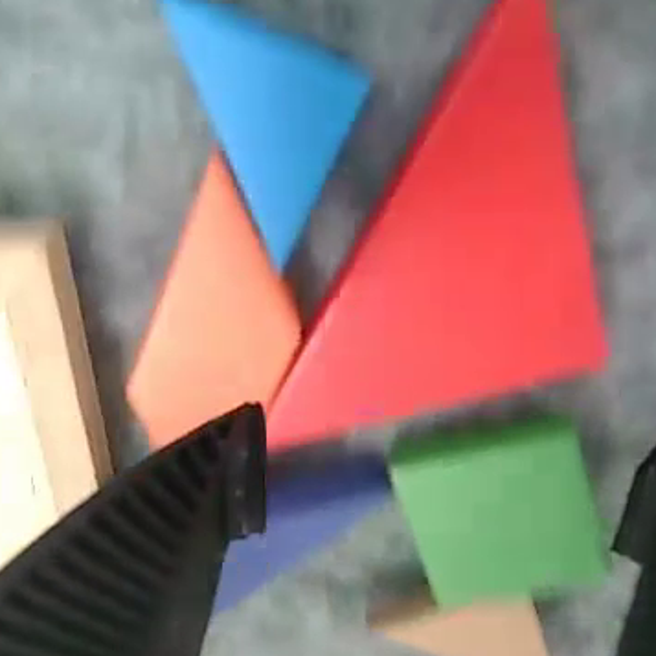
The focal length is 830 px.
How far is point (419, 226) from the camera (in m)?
0.135
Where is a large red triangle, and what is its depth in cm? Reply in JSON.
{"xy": [462, 250], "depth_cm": 13.7}
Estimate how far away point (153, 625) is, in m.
0.087
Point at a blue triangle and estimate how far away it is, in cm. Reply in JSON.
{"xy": [269, 105], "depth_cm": 12.7}
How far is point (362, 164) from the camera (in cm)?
14.0
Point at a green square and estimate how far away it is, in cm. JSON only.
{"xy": [502, 508], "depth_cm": 16.2}
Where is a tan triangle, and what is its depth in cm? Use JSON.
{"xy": [480, 638], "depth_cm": 17.9}
